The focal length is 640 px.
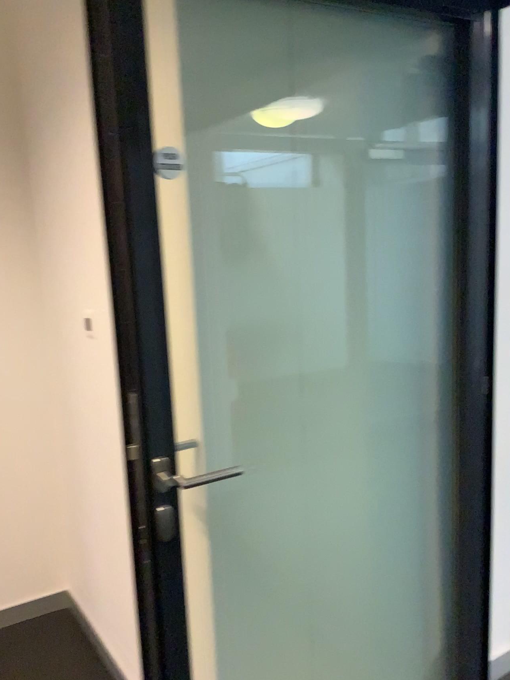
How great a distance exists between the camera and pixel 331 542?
1.67 metres

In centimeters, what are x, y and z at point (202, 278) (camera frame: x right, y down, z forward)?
(-11, -13, 137)

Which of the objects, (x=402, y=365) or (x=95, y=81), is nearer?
(x=95, y=81)

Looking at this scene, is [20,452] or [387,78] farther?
[20,452]

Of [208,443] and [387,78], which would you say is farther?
[387,78]

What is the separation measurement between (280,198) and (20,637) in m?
2.08

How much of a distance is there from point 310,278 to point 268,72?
0.48 metres

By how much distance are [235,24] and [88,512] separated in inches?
62.8

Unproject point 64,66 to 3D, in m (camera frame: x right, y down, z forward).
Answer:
(-0.53, -0.77, 1.79)

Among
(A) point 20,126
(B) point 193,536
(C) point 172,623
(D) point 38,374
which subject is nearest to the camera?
(C) point 172,623

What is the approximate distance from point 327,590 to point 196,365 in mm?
757

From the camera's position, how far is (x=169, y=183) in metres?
1.37

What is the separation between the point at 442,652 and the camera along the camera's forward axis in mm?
1892

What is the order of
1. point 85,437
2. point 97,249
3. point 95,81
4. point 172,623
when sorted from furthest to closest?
point 85,437
point 172,623
point 97,249
point 95,81

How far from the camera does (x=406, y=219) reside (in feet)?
5.56

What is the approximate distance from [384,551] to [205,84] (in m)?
1.30

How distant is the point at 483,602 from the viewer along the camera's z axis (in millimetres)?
2008

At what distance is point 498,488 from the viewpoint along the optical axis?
2019 mm

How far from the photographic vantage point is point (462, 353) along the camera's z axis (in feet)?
5.65

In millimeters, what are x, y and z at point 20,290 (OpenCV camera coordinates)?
(-938, -196, 2529)

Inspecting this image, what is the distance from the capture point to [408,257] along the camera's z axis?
1713 millimetres

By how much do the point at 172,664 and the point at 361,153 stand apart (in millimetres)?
1270

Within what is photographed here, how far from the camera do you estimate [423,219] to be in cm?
173
